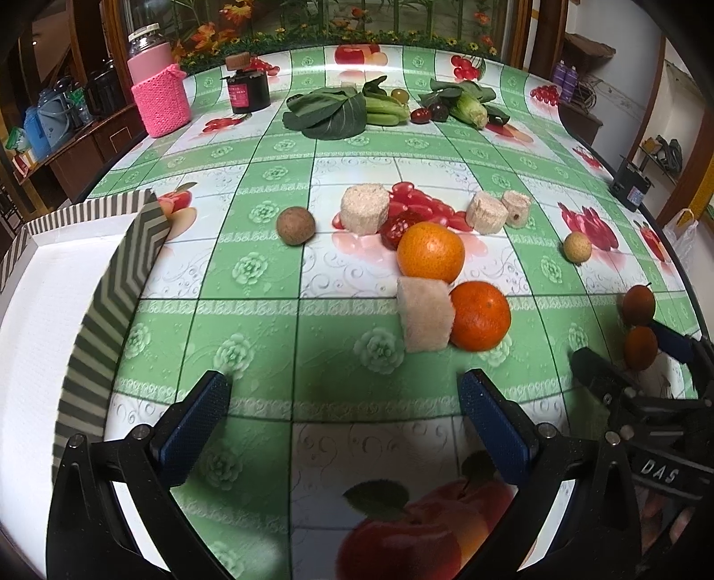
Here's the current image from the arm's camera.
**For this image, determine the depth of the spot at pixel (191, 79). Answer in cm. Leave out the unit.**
34.9

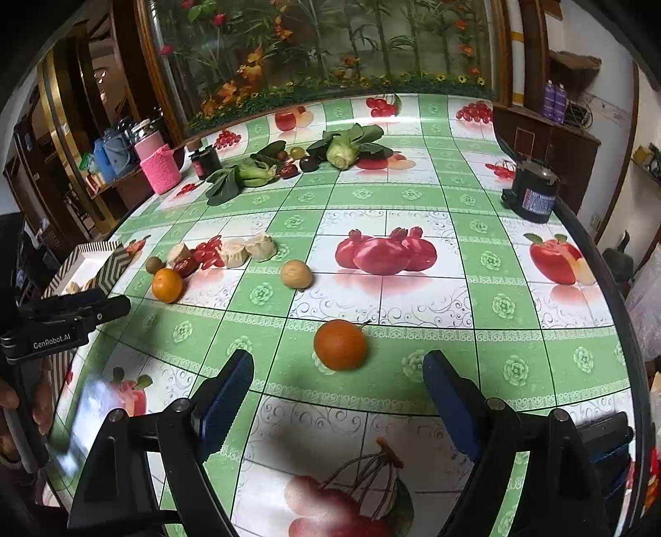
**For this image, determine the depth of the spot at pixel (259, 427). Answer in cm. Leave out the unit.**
13.3

